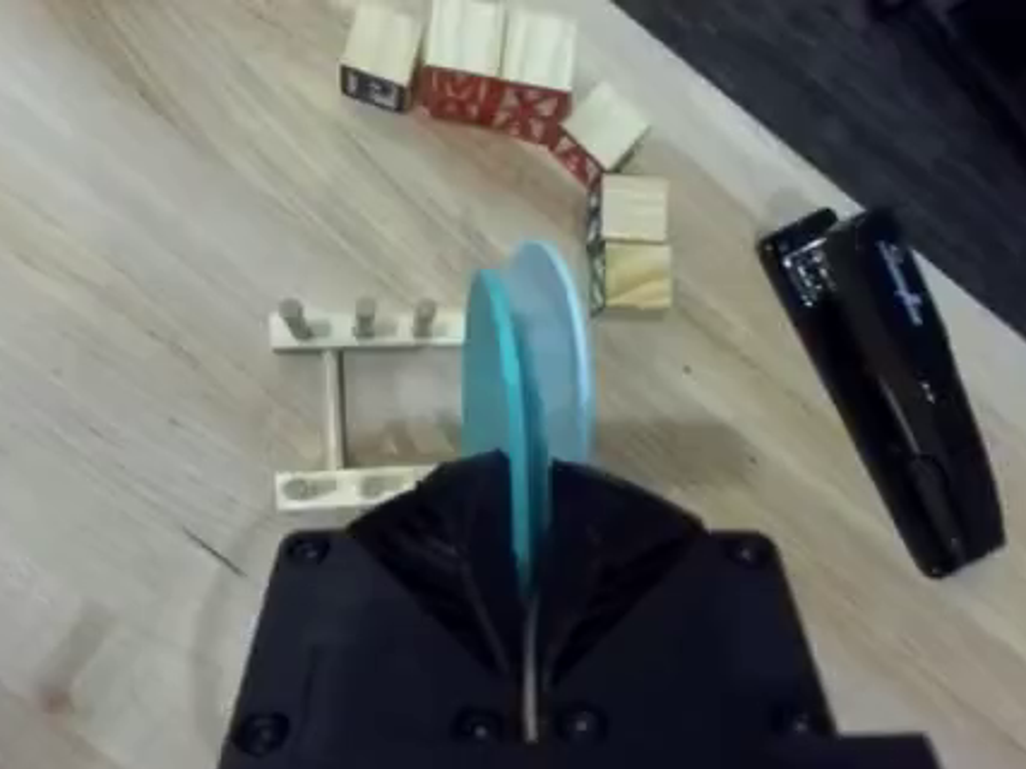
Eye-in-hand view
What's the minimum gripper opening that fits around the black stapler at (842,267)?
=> About 58 millimeters.
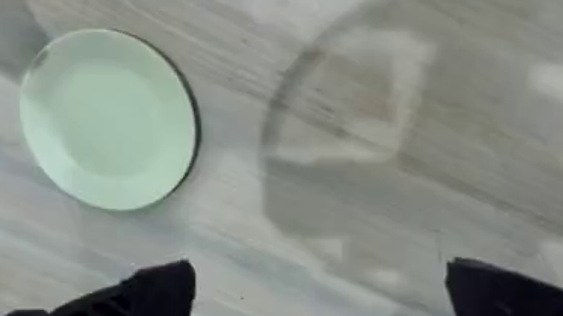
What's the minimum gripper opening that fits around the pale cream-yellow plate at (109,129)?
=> About 118 millimeters.
